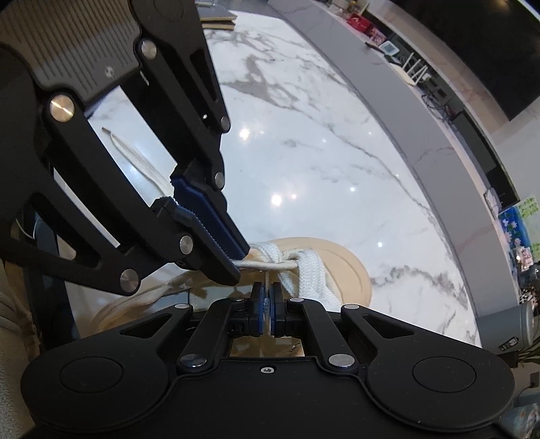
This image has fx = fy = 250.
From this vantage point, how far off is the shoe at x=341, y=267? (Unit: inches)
~8.7 inches.

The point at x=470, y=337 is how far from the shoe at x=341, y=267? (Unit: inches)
~16.7 inches.

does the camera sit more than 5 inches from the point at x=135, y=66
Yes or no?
No.

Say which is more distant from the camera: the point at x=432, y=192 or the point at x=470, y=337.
The point at x=432, y=192.

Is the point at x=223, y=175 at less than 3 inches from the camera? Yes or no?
No.

